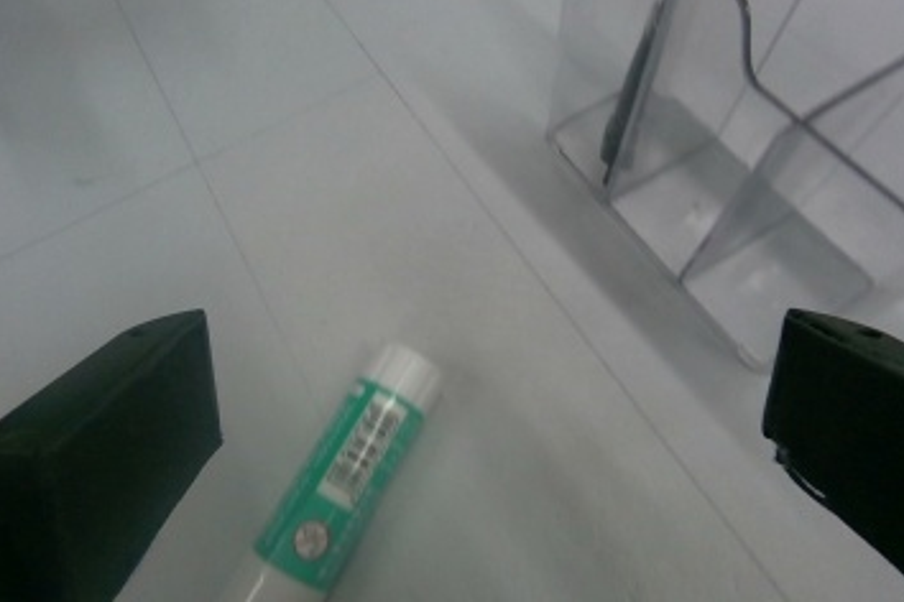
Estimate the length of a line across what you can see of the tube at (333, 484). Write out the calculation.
Actual span ≈ 2.3 cm
Opposite edges: (304, 466), (373, 510)
Apparent span = √((373 − 304)² + (510 − 466)²) = 82 px
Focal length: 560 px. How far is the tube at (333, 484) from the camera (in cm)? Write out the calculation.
Depth = focal length × actual span ÷ apparent span = 560 × 2.3 ÷ 82 = 15.7 cm
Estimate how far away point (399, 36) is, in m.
0.26
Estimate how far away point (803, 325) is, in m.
0.08
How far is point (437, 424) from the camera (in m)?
0.18
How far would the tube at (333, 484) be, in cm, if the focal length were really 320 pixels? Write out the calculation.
Depth = focal length × actual span ÷ apparent span = 320 × 2.3 ÷ 82 = 9.0 cm
